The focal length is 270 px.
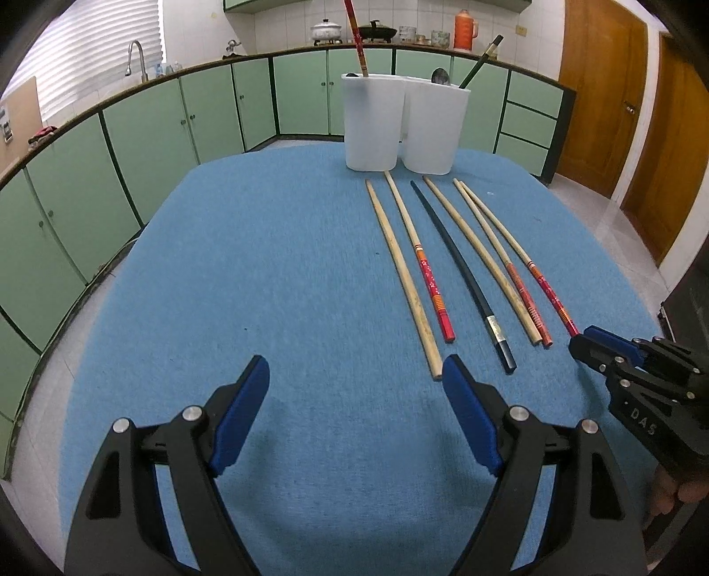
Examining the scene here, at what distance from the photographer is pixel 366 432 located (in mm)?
126

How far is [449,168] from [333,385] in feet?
1.011

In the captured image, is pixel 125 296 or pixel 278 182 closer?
pixel 125 296

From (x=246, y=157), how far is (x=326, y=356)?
37.1 cm

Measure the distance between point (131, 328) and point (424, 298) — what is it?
230 millimetres

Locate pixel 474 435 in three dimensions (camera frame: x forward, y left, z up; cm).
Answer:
(7.5, -3.9, -4.8)

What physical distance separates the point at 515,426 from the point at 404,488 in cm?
7.3

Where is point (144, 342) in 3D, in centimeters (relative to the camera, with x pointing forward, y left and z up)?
(15.6, 15.8, -3.8)

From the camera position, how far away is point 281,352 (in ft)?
0.513

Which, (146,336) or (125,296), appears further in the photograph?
(125,296)

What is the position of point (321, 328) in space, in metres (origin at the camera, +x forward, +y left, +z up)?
(0.168, 0.022, -0.024)

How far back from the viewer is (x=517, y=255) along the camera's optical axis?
217 mm

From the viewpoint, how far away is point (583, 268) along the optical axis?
20.9cm

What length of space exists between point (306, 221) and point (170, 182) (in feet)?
4.602

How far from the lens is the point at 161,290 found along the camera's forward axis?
7.43 inches

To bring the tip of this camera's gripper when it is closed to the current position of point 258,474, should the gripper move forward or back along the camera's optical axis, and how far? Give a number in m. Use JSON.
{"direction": "back", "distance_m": 0.023}

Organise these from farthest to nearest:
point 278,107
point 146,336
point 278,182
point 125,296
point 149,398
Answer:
point 278,107 → point 278,182 → point 125,296 → point 146,336 → point 149,398

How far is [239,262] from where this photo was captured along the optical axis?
0.685 feet

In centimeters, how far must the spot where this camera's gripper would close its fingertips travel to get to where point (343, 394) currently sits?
2.4

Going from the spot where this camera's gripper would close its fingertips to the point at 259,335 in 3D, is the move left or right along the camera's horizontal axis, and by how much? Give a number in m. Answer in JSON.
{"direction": "left", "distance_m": 0.061}

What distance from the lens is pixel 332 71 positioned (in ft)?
4.640

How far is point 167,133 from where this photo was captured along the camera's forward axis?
972 millimetres

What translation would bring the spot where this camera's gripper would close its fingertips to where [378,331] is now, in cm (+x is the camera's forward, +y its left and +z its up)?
(3.6, -1.4, 1.0)

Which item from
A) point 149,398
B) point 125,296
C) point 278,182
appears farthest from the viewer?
point 278,182

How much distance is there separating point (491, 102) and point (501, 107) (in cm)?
7.6

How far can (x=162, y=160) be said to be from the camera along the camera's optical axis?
3.342 ft

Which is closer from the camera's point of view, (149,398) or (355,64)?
(149,398)
